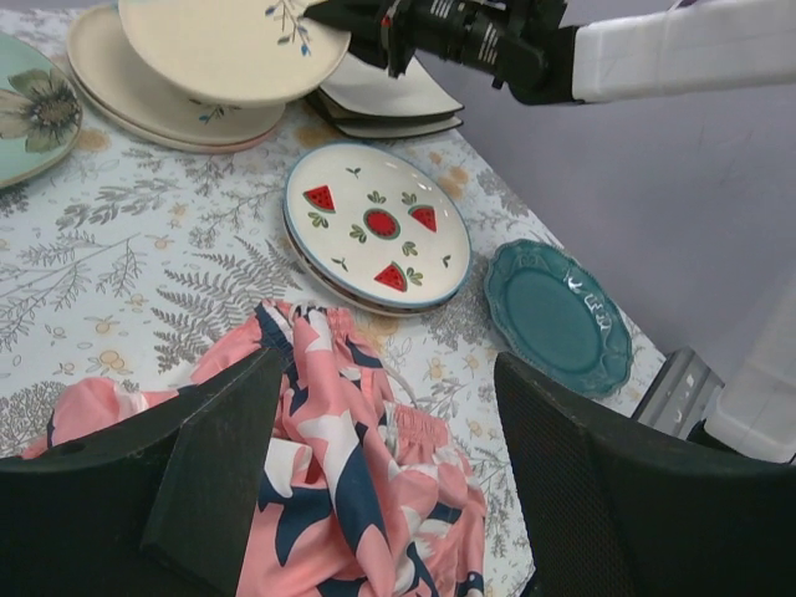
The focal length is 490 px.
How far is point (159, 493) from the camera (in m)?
0.074
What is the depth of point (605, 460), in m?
0.072
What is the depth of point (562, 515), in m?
0.090
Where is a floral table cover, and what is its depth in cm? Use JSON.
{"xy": [142, 249], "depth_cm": 39.4}
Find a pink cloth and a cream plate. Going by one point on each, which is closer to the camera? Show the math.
Pink cloth: at (371, 509), depth ≈ 25.2 cm
Cream plate: at (239, 52), depth ≈ 44.4 cm
Depths: 25.2 < 44.4
Closer: pink cloth
